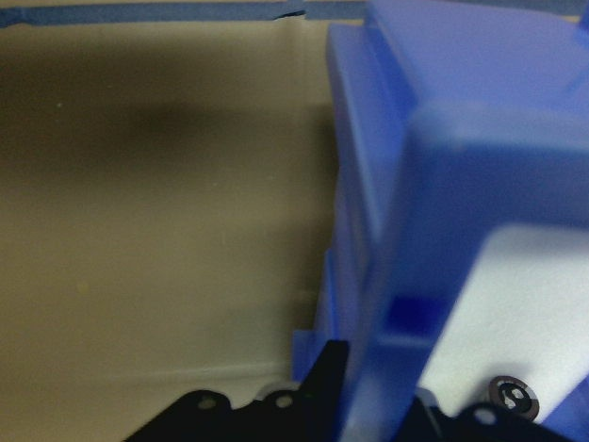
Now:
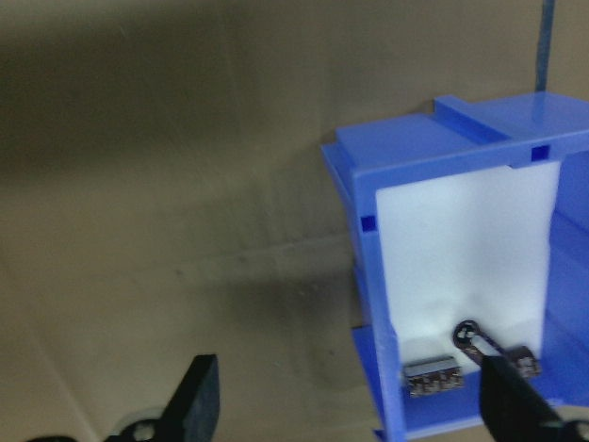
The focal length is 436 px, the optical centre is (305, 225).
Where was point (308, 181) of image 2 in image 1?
out of view
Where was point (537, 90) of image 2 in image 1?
out of view
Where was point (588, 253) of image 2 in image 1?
out of view
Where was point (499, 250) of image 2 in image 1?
out of view
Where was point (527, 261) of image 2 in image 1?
out of view
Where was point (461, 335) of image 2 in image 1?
out of view
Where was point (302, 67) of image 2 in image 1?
out of view
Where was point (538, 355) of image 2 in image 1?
out of view
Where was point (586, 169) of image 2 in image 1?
out of view
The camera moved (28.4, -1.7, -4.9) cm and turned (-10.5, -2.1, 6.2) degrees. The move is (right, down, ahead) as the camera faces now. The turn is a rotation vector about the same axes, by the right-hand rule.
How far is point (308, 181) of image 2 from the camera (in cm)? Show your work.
Same point in image 1: out of view, so can't triangulate
Depth by eye: about 36.7 cm
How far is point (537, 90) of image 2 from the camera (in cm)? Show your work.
Same point in image 1: out of view, so can't triangulate
Depth by eye: about 35.3 cm
